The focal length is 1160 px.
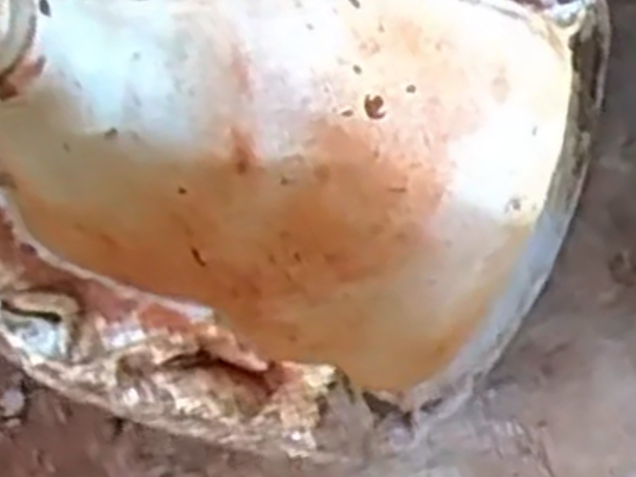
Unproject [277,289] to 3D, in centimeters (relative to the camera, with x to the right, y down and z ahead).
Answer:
(-1.3, 1.7, 38.3)

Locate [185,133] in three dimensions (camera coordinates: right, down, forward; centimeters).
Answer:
(-4.4, -3.5, 40.9)

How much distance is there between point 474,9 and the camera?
0.356m

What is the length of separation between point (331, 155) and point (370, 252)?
0.039m

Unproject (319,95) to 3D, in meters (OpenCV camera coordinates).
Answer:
(0.001, -0.048, 0.402)

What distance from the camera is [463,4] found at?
0.358 m

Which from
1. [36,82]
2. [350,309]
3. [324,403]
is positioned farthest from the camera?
[36,82]

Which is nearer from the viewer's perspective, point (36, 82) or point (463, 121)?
point (463, 121)

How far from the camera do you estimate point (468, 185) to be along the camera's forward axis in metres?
0.370

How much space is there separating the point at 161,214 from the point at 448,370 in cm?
12.1

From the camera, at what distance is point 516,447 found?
0.354 metres

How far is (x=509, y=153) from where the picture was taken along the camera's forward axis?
361 millimetres

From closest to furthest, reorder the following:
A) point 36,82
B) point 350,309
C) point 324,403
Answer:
point 324,403 → point 350,309 → point 36,82

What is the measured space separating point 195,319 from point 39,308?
0.039 m

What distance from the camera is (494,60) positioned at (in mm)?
360

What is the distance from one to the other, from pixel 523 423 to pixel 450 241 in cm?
6.2

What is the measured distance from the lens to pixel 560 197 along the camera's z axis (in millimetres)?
352

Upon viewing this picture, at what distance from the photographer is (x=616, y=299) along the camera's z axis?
1.263ft

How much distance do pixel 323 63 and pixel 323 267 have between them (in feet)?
0.226

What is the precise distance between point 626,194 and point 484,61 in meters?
0.086

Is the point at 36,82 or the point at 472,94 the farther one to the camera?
the point at 36,82

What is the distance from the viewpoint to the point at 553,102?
1.136ft
